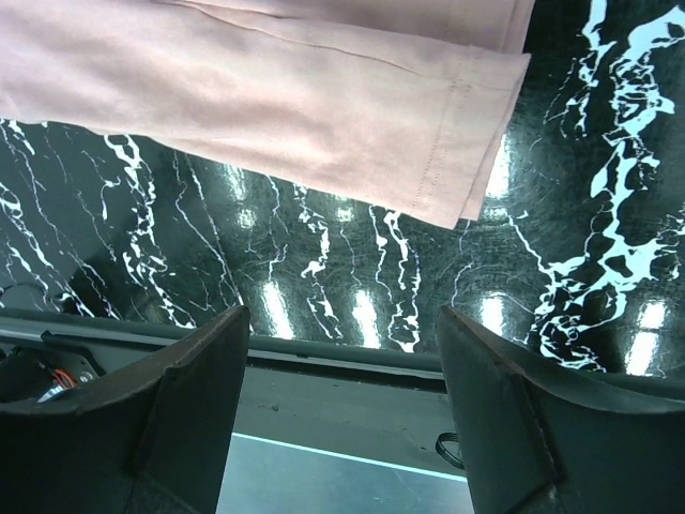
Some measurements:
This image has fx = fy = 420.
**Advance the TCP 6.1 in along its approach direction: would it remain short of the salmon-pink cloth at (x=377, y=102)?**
Nope

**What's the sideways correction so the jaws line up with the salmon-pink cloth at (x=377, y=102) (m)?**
0.018 m right

